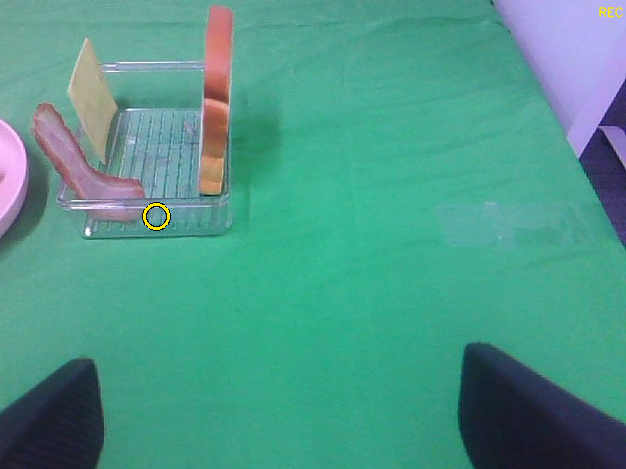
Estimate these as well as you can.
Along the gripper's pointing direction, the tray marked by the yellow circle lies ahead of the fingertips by 324mm.
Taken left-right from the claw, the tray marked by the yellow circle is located 86mm left.
